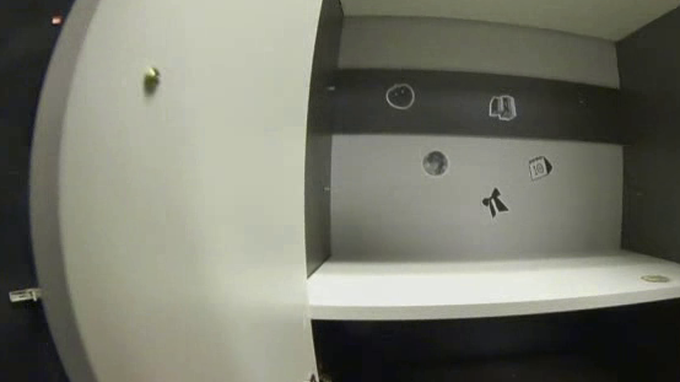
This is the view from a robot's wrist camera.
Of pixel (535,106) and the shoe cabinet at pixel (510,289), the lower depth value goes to the shoe cabinet at pixel (510,289).
